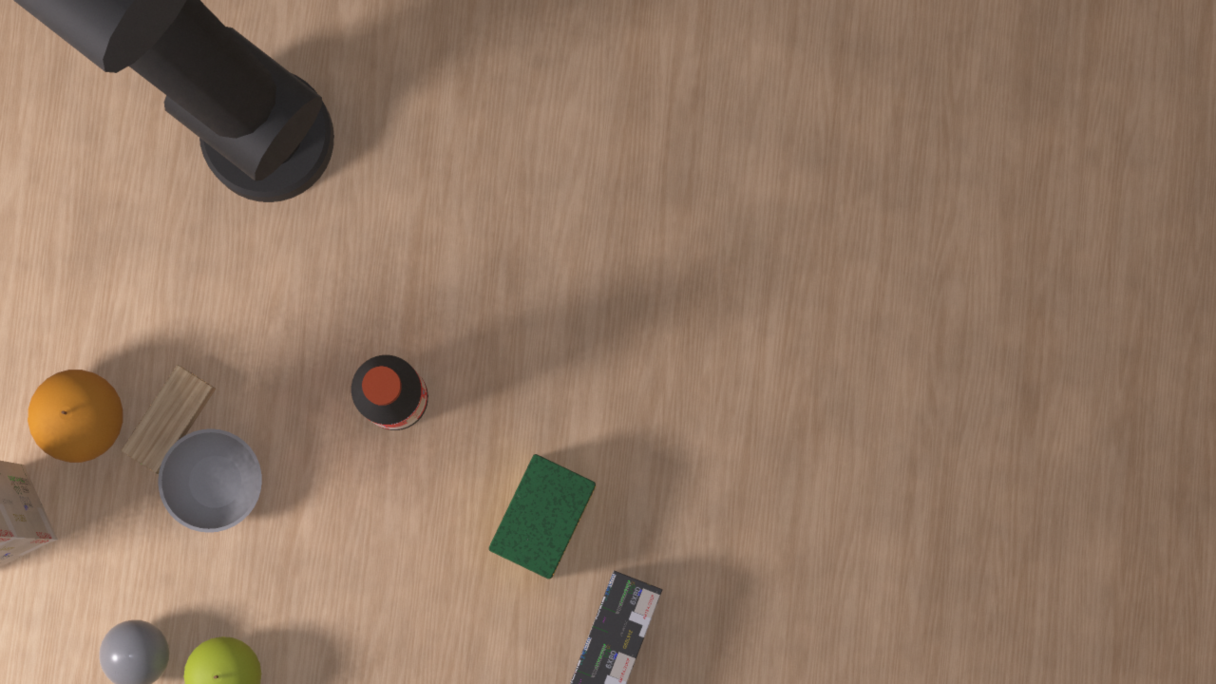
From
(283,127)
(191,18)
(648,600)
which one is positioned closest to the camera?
(191,18)

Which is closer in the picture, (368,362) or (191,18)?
(191,18)

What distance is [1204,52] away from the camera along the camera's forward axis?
6.383ft

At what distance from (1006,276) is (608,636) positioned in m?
0.46

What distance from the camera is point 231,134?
172.8cm

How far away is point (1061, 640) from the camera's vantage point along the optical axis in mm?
1895

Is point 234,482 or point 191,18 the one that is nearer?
point 191,18

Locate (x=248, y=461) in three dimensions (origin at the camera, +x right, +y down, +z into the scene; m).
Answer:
(-0.301, 0.100, 1.889)

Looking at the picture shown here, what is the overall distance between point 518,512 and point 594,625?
11.2cm

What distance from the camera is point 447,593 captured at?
1.90 metres

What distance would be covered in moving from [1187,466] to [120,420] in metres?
0.90

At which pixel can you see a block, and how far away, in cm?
(168,418), 188.8 cm

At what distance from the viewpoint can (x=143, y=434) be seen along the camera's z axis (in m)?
1.89

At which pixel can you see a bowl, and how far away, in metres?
[210,480], 1.898 metres

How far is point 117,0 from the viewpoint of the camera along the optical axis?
1.26m

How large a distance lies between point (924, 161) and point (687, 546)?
387 mm

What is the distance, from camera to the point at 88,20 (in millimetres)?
1267

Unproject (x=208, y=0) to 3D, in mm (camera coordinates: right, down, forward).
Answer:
(-344, -294, 1943)

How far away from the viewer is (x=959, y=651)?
1.89 m
